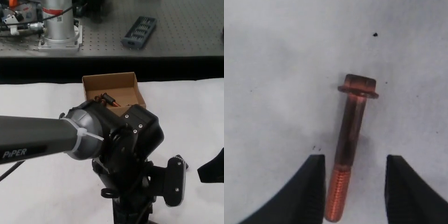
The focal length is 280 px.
Range to point (269, 93)?
Answer:
Measured from the camera, point (269, 93) is 15.2 cm away.
How far from the camera would you say point (447, 78) is?
Answer:
In this image, the depth of point (447, 78) is roughly 14.3 cm.
Camera-to-bolt @ (352, 129) range?
Answer:
The distance between the camera and the bolt @ (352, 129) comes out to 14.2 cm.
What's the straight distance from point (303, 124) over to the bolt @ (352, 129)?
Answer:
Going straight from point (303, 124) to the bolt @ (352, 129) covers 2.6 cm.
What's the distance to point (303, 124) from the camera position?
Answer:
From where the picture was taken, point (303, 124) is about 15.1 cm away.
How far is point (270, 70) from where the picture was taken?
Answer:
The camera depth at point (270, 70) is 15.1 cm.
how far is it point (447, 78) to point (263, 65)
Answer:
A string stretched from point (447, 78) to point (263, 65) would measure 9.6 cm.
need distance point (257, 172) to point (269, 93)
Answer:
The 3D distance between point (257, 172) and point (269, 93) comes to 4.2 cm.
